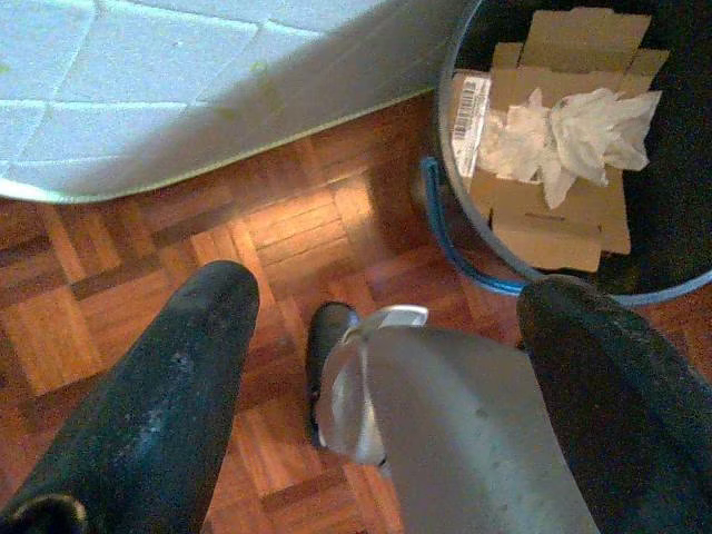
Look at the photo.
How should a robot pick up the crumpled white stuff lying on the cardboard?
Pinch it gently from above

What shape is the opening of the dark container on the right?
Round

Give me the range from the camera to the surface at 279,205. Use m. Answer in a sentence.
The image puts the surface at 279,205 at a depth of 0.595 m.

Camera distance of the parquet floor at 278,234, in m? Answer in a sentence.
The parquet floor at 278,234 sits 0.599 m from the camera.

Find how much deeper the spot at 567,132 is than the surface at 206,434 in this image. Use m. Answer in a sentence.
In this image, the spot at 567,132 is behind the surface at 206,434 by roughly 0.371 m.

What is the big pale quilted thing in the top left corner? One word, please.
Mattress

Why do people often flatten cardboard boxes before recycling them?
Flattened boxes take up much less space in the recycling bin.

